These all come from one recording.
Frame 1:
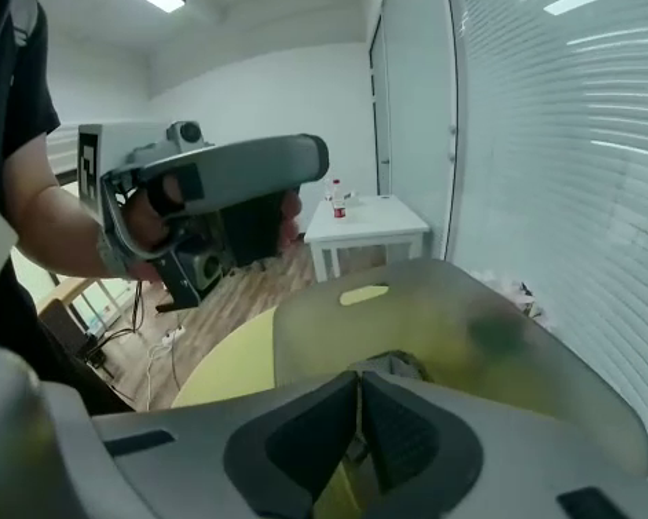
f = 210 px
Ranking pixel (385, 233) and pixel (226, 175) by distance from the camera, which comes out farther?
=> Pixel (385, 233)
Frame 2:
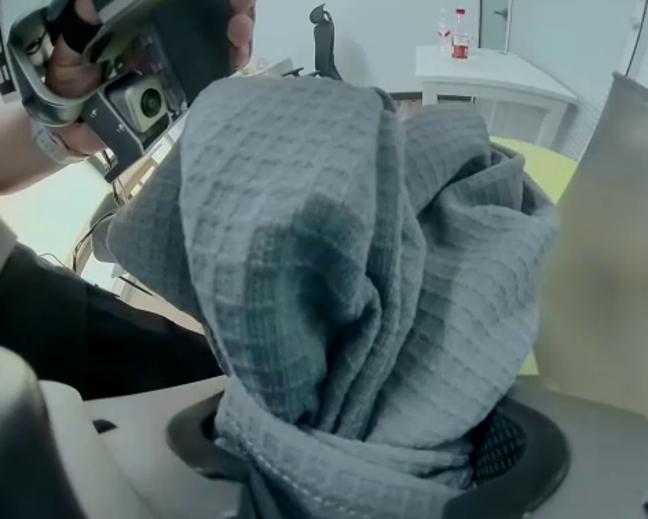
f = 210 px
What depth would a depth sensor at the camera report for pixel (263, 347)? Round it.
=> 7 centimeters
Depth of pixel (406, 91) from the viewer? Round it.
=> 195 centimeters
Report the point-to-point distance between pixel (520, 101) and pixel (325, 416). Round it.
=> 100 centimeters
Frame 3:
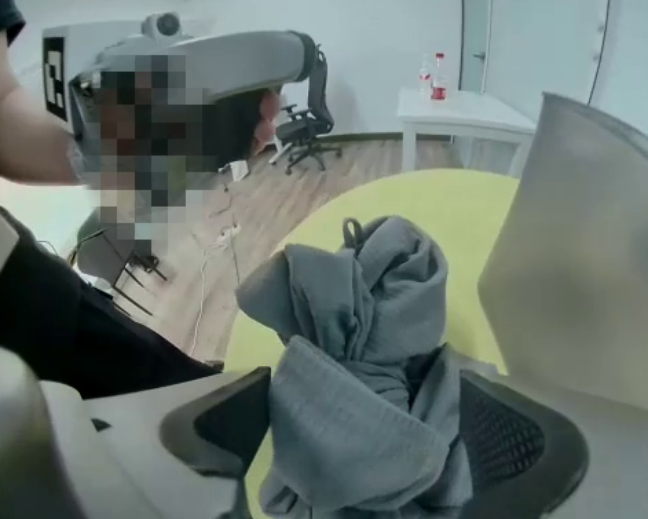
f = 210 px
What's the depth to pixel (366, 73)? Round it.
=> 190 centimeters
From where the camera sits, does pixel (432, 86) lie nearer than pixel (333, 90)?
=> Yes
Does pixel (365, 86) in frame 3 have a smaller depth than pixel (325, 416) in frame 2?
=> No
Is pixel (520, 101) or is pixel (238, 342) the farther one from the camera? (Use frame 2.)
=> Pixel (520, 101)
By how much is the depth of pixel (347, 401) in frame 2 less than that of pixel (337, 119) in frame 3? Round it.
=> 238 centimeters
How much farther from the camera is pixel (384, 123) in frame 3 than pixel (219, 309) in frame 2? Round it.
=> 223 centimeters
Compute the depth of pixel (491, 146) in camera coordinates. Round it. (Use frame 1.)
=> 42 centimeters
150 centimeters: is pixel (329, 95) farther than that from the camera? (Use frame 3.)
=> Yes
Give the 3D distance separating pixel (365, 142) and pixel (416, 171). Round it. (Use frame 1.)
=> 166 centimeters
